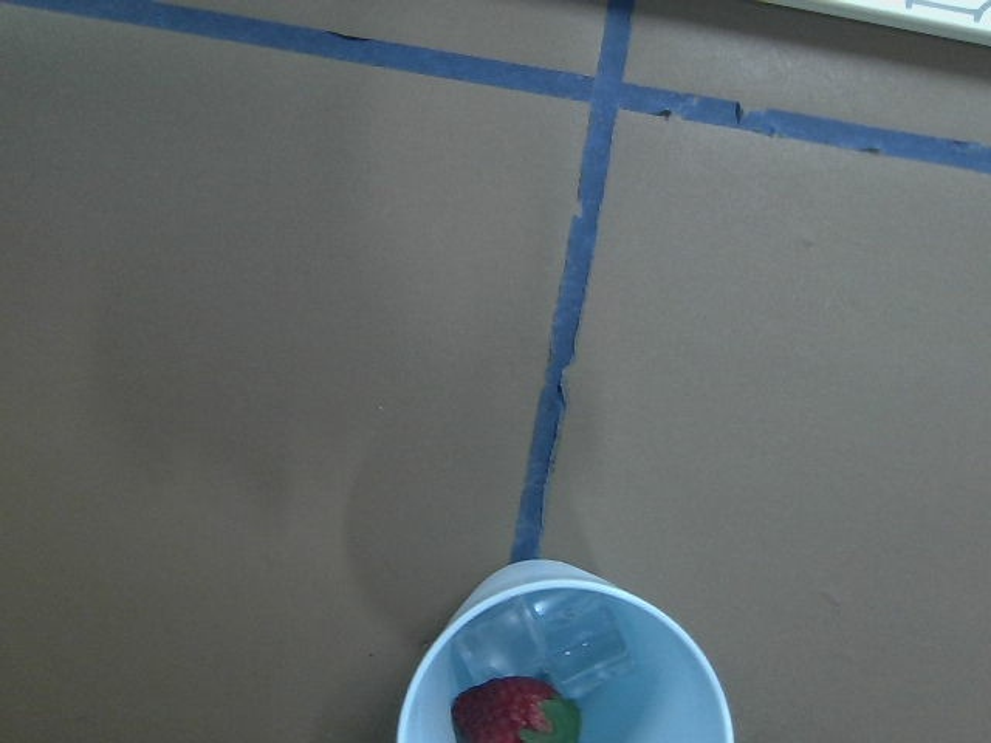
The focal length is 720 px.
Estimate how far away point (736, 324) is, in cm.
25.4
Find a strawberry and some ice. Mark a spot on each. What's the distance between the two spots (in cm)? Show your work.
Strawberry: pixel (514, 708), depth ≈ 22.1 cm
Ice: pixel (559, 635), depth ≈ 23.4 cm
Gap in the image plane ≈ 2.3 cm
Depth gap = 23.4 − 22.1 = 1.3 cm
Straight-line distance = √(gap in the image plane² + depth gap²) = √(2.3² + 1.3²) = 2.6 cm
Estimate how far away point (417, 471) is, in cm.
25.0
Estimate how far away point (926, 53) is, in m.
0.26
